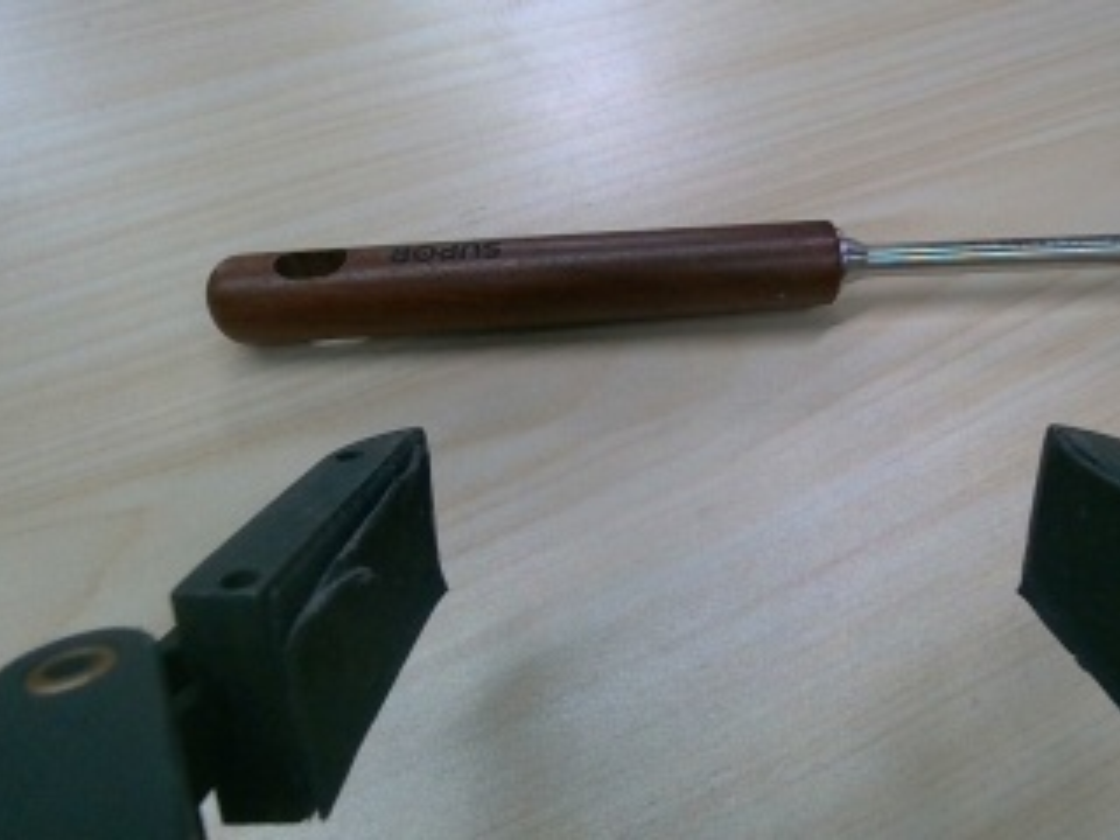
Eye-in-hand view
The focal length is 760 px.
- the brown handle near (589, 278) width across: 1.7 centimeters
- longest extent of the brown handle near (589, 278): 12.5 centimeters
- distance from camera to the brown handle near (589, 278): 15.2 centimeters
